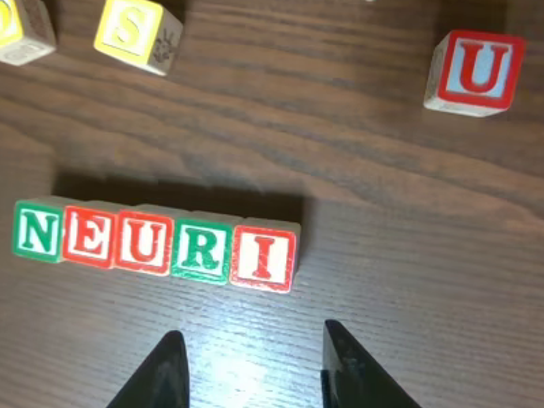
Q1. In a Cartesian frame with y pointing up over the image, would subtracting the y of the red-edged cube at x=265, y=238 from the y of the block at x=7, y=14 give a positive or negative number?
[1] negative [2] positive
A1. 2

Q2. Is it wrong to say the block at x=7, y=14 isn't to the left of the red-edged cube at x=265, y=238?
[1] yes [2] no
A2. 1

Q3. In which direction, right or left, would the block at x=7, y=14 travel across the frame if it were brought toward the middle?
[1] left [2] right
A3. 2

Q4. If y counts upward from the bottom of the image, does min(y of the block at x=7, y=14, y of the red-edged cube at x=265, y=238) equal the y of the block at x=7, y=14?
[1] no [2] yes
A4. 1

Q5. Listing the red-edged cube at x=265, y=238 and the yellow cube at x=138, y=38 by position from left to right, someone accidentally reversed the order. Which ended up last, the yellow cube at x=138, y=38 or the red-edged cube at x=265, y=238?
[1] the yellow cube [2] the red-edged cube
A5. 1

